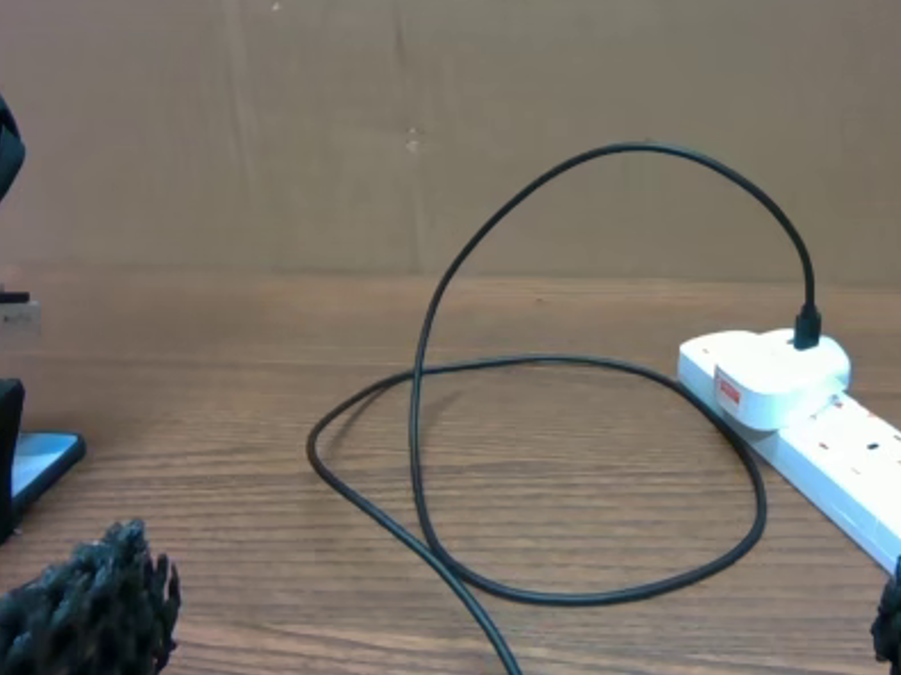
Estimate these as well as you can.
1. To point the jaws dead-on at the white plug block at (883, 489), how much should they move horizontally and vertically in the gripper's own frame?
right 6.1 in; down 5.8 in
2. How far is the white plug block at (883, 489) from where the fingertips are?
11.7 in
